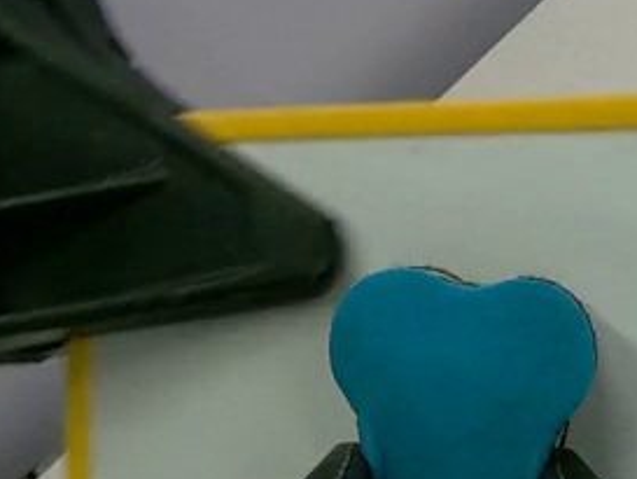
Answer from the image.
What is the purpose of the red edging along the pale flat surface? The edging is yellow, not red; its purpose is unclear.
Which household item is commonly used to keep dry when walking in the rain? An umbrella.
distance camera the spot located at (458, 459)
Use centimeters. Approx. 12.6 centimeters
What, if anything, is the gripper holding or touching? The gripper appears to be holding a blue object with a rounded, two-lobed top.
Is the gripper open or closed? It appears partly closed, around an object.
